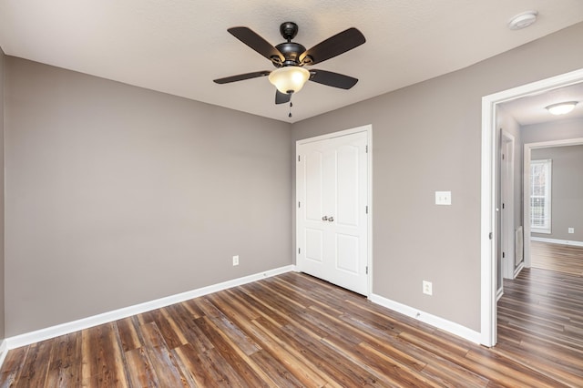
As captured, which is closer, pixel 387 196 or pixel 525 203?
pixel 387 196

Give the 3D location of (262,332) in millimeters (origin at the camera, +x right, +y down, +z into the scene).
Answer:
(-273, 1321, 2416)

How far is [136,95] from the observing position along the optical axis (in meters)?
2.79

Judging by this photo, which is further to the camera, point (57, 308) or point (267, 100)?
point (267, 100)

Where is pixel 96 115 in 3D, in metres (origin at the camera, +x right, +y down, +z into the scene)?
(-1.97, -0.80, 2.57)

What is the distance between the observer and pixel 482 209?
223 centimetres

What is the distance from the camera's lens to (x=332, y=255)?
364 centimetres

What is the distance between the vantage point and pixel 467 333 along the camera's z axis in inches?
90.0

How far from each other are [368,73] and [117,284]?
3.34 m

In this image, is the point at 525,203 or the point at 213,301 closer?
the point at 213,301

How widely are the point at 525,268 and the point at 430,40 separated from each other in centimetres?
440

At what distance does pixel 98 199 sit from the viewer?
2574 mm

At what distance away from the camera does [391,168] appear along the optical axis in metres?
2.92

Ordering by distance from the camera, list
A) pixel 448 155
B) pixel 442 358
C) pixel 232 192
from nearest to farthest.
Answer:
pixel 442 358 < pixel 448 155 < pixel 232 192

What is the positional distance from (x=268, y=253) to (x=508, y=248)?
3.54 m

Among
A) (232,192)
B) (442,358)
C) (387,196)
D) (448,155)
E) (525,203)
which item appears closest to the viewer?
(442,358)

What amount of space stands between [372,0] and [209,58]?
1.37 metres

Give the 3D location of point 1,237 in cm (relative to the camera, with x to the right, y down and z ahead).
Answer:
(-238, 35, 208)

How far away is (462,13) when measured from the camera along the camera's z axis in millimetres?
1642

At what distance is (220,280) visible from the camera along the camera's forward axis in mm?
3441

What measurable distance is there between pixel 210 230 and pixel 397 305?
2428mm

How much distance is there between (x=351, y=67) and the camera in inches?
92.4

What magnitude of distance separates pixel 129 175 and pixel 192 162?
2.29 feet
